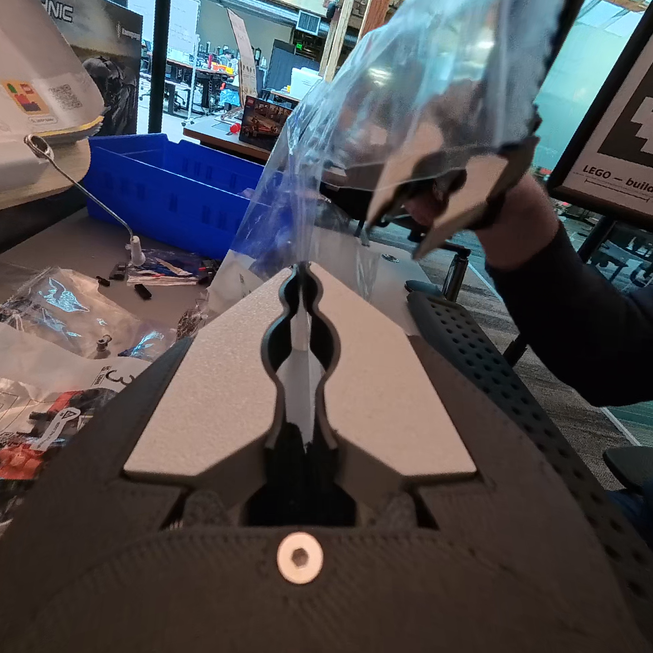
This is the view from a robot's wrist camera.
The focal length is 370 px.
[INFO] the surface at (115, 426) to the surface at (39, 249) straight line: 44.2 centimetres
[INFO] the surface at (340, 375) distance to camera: 8.5 centimetres
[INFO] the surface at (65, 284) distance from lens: 32.0 centimetres
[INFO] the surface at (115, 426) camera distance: 7.0 centimetres
